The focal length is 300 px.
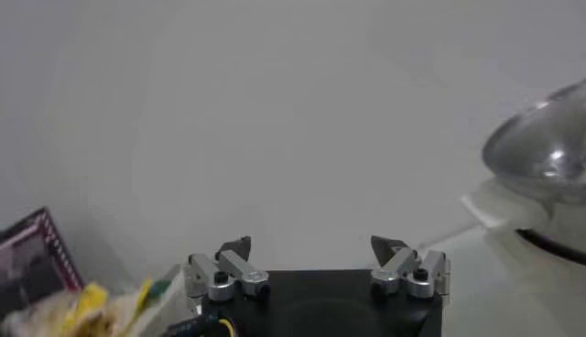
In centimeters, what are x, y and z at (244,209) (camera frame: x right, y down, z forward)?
(-10.8, 7.9, 66.8)

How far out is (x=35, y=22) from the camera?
0.63 m

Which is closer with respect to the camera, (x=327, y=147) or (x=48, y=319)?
(x=48, y=319)

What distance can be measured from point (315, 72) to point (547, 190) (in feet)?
1.38

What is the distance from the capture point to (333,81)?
0.57 m

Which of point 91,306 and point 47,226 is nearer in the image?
point 91,306

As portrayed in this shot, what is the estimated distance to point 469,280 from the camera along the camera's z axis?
1.576 feet

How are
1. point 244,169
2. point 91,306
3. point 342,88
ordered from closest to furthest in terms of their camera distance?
point 91,306 < point 342,88 < point 244,169

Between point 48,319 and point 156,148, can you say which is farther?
point 156,148

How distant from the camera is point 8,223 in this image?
78.4 centimetres

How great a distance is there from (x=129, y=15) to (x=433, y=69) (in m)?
0.60

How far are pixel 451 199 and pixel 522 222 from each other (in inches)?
13.70

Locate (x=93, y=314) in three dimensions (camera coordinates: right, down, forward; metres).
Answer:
(-0.302, 0.214, 0.454)

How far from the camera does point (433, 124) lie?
1.844 feet

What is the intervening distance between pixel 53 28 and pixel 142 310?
60.4 centimetres

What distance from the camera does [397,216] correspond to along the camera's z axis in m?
0.62

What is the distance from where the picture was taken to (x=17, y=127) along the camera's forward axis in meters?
0.71

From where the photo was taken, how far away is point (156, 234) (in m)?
0.72

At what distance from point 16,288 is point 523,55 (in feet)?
3.81

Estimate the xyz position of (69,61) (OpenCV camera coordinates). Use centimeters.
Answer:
(-48.2, -24.0, 64.3)

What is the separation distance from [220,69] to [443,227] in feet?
1.80

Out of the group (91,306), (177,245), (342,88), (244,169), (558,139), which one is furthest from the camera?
(177,245)

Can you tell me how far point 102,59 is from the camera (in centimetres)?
63.1
